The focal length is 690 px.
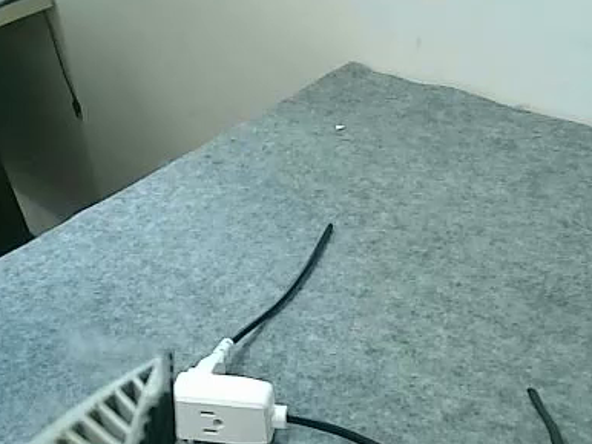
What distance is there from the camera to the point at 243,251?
460mm

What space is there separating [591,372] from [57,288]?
1.055ft

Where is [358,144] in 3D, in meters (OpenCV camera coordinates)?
(0.049, -0.061, 0.553)

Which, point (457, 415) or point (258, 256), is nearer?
point (457, 415)

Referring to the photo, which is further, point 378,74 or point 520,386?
point 378,74

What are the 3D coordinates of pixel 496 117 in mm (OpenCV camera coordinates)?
(157, -82, 562)

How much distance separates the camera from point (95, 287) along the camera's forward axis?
0.448m

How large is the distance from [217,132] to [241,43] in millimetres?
153

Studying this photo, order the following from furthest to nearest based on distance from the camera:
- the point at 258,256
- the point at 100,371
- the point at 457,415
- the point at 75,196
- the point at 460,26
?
the point at 75,196
the point at 460,26
the point at 258,256
the point at 100,371
the point at 457,415

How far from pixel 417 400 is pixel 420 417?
11 millimetres

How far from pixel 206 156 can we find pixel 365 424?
29.8 centimetres

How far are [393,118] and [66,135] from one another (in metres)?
0.840

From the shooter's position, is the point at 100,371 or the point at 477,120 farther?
the point at 477,120

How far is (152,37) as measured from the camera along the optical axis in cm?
90.1

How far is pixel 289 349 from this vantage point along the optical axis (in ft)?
1.257

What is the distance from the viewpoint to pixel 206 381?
0.325 metres

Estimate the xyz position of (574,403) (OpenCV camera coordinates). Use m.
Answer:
(0.131, 0.086, 0.335)

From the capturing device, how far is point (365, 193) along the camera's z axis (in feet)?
1.634

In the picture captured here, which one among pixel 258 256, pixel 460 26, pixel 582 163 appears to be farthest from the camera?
pixel 460 26

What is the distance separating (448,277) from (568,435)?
0.120 metres

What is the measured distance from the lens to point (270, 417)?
0.319m

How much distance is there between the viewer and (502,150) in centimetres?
52.3

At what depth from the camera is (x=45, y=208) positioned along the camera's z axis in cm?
154.1
